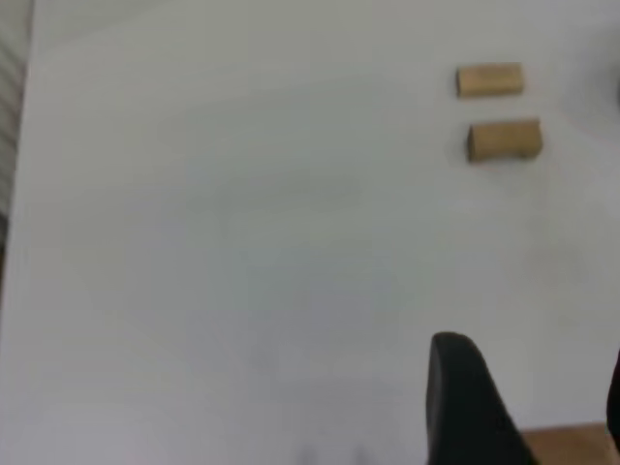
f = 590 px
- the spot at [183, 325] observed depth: 56 centimetres.
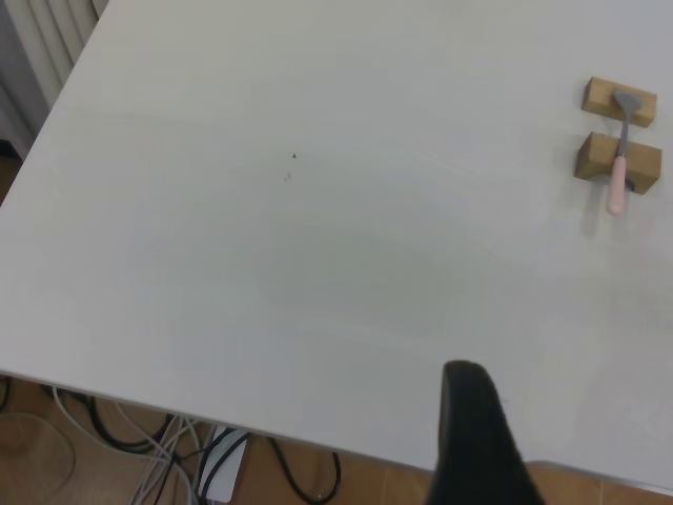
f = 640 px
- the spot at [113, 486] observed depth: 130 centimetres.
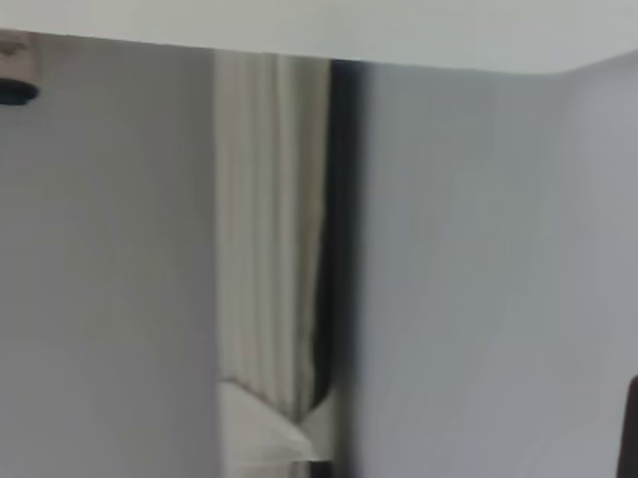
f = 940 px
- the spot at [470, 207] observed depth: 86 centimetres.
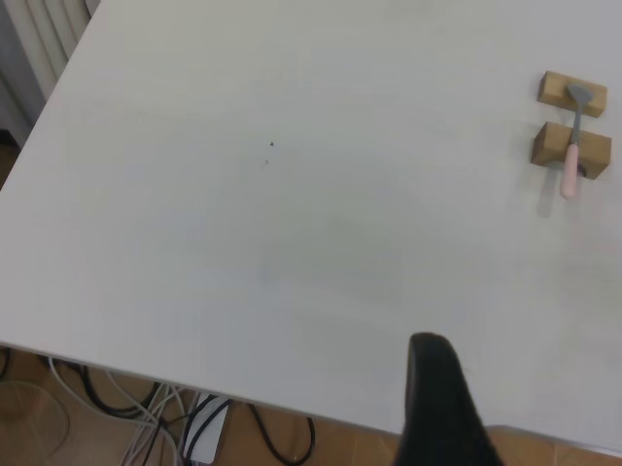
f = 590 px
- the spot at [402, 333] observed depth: 50 centimetres.
